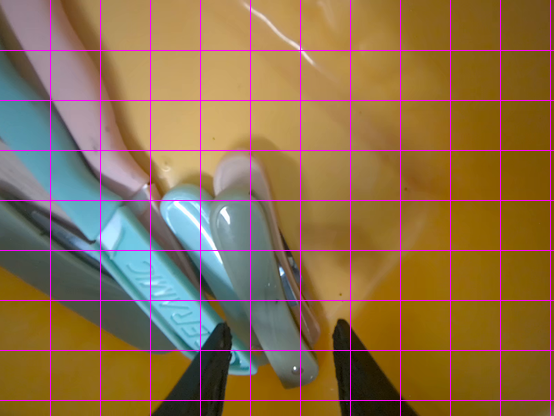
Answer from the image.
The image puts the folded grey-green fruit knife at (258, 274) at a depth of 9.4 centimetres.
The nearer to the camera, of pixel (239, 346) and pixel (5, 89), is pixel (5, 89).
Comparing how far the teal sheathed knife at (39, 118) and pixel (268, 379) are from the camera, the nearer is the teal sheathed knife at (39, 118).
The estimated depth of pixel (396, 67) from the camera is 8.1 centimetres.
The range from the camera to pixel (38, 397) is 8.4 centimetres.
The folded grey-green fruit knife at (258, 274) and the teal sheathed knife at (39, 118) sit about 9.4 centimetres from each other.
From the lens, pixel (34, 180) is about 9.1 centimetres away.
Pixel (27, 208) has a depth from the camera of 9.4 centimetres.
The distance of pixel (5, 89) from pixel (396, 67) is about 13.5 centimetres.
